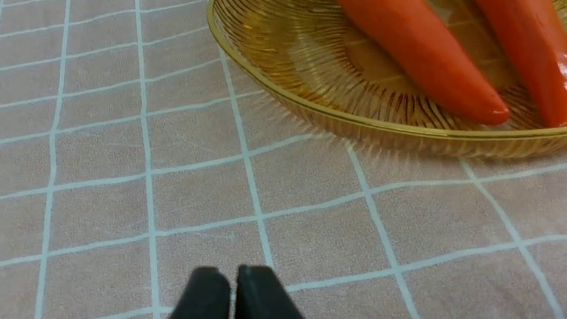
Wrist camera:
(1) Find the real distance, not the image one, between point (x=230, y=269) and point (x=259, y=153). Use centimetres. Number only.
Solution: 6.8
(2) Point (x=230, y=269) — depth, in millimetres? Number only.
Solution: 267
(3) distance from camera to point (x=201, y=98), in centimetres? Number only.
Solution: 34.7
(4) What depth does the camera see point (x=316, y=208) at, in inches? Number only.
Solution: 11.3
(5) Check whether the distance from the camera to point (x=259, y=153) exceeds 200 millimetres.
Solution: yes
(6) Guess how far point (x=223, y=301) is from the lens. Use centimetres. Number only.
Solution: 10.0
